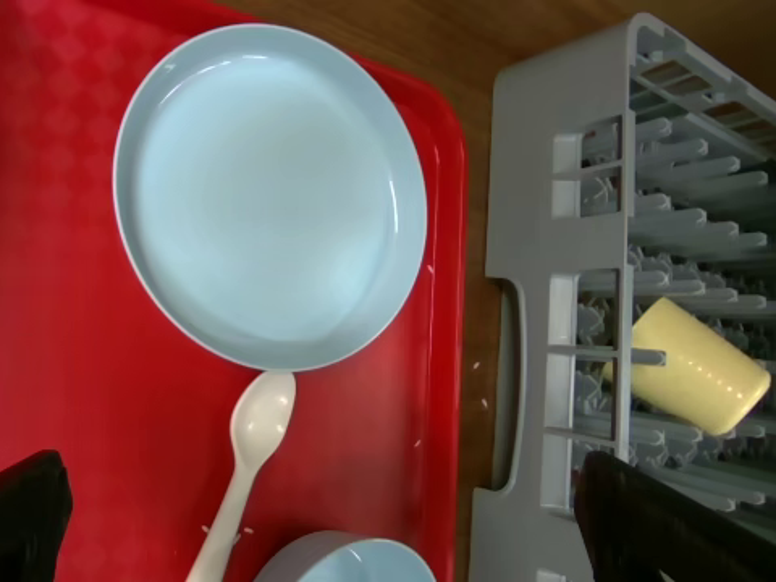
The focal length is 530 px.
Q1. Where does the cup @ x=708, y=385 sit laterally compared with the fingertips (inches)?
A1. The left/right gap between the gripper fingers and the cup @ x=708, y=385 measures 10 in to the right.

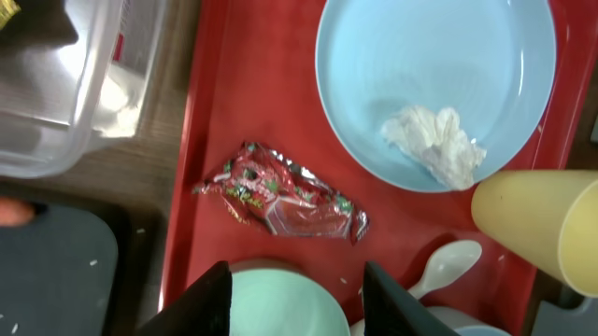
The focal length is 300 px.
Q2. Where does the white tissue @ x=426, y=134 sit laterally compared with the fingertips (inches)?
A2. The left/right gap between the gripper fingers and the white tissue @ x=426, y=134 measures 3 in to the right.

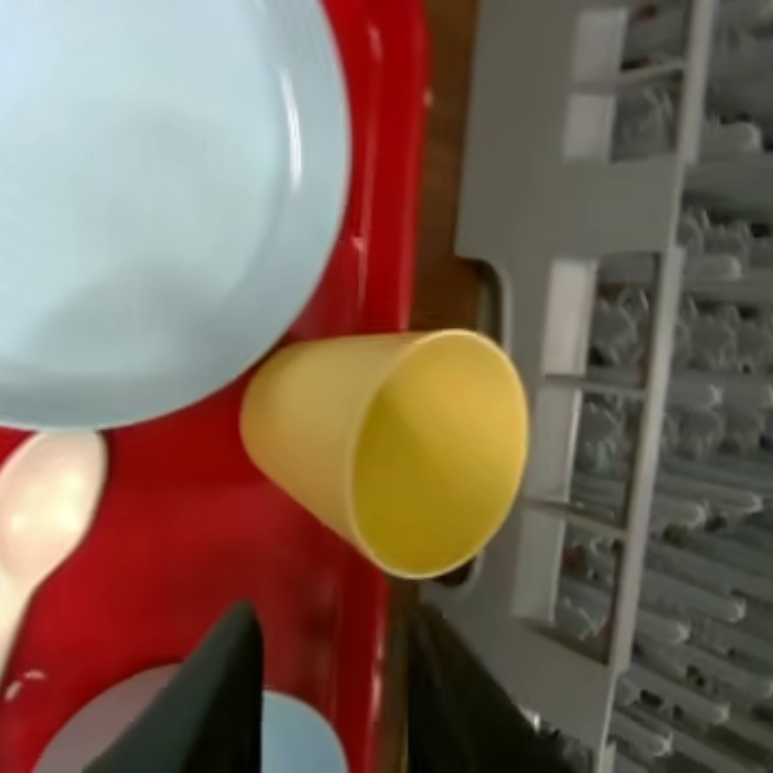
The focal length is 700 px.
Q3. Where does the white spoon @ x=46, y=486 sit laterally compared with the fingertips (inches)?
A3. The left/right gap between the gripper fingers and the white spoon @ x=46, y=486 measures 4 in to the left.

